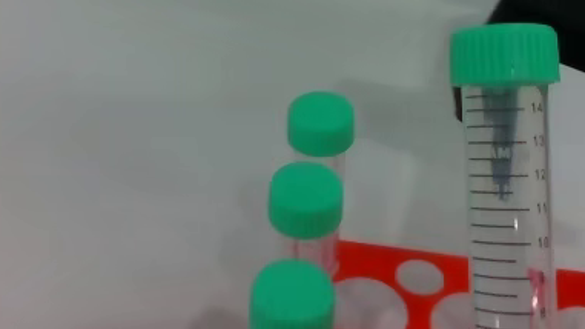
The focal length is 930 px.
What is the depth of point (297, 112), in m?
0.284
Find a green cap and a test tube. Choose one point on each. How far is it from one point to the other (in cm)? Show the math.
Green cap: at (290, 309), depth ≈ 21.9 cm
Test tube: at (304, 188), depth ≈ 25.4 cm
Offset across the image ≈ 2.3 cm
Depth offset = 25.4 - 21.9 = 3.5 cm
Total distance = √(offset across the image² + depth offset²) = √(2.3² + 3.5²) = 4.2 cm
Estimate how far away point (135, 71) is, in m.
0.504
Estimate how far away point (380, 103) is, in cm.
49.1
